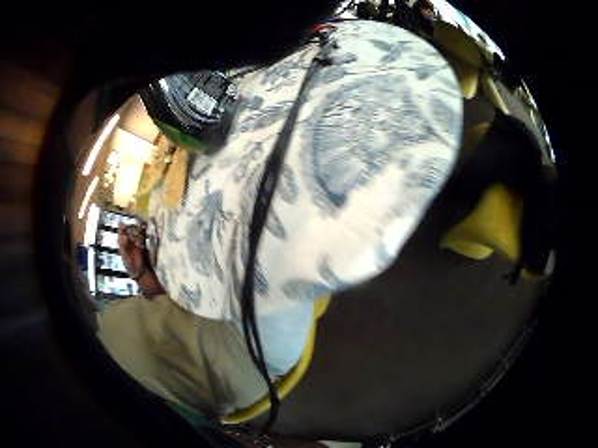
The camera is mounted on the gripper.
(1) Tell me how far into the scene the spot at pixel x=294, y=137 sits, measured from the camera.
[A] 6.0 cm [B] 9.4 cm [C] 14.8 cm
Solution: B
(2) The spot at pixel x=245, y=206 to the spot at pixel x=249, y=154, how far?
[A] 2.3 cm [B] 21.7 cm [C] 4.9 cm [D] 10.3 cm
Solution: C
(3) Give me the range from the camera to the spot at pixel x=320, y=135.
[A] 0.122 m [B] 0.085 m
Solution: B
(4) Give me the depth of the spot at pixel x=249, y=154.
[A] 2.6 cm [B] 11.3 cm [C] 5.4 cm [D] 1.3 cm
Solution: B
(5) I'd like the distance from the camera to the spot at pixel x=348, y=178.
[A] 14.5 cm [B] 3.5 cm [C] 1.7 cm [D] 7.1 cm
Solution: D
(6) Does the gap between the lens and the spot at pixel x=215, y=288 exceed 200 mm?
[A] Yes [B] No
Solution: B
